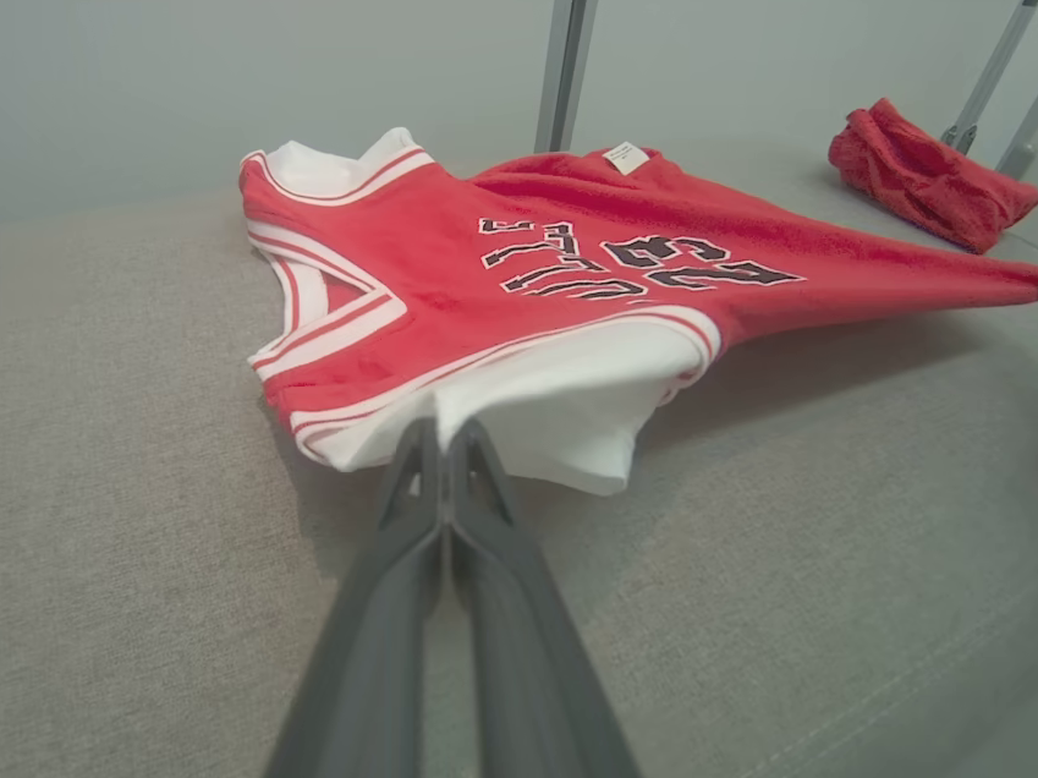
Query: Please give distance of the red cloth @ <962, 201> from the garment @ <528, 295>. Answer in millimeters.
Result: From the red cloth @ <962, 201> to the garment @ <528, 295> it is 372 mm.
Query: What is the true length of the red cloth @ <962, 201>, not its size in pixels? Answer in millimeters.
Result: Along its longest axis, the red cloth @ <962, 201> measures 140 mm.
